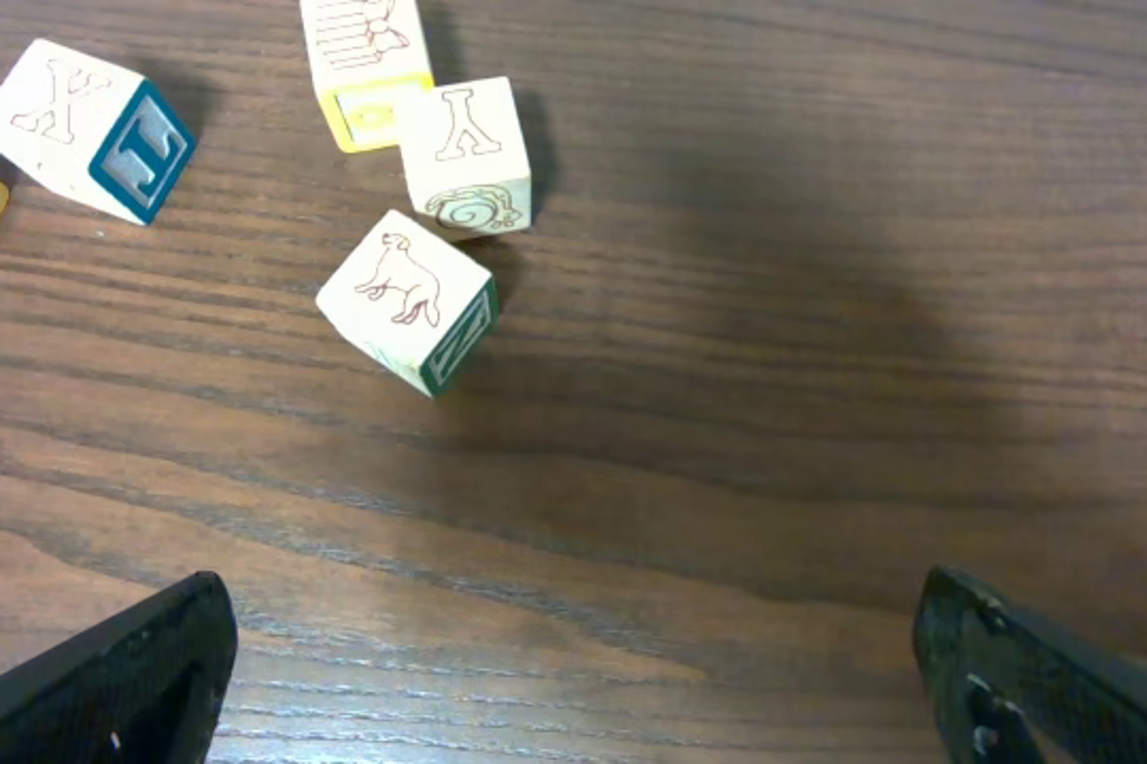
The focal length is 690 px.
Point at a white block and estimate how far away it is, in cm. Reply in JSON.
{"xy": [466, 158], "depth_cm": 16.8}
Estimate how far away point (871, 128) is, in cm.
21.3
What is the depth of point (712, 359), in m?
0.190
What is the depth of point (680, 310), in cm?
19.4
